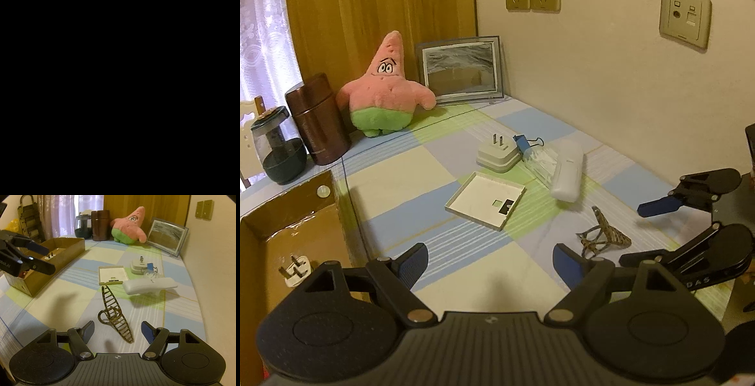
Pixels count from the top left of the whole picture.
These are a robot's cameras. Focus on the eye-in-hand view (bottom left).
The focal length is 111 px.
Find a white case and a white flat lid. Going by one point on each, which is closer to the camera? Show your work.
White case: pixel (149, 285), depth ≈ 22.9 cm
White flat lid: pixel (112, 275), depth ≈ 32.4 cm
Comparison: 22.9 < 32.4
Closer to the camera: white case
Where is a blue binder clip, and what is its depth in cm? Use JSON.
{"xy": [150, 267], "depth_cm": 31.0}
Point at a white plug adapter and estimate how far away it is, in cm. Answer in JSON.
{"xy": [138, 265], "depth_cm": 32.5}
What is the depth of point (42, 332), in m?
0.179
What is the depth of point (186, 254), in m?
0.436
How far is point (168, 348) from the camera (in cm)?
15.8
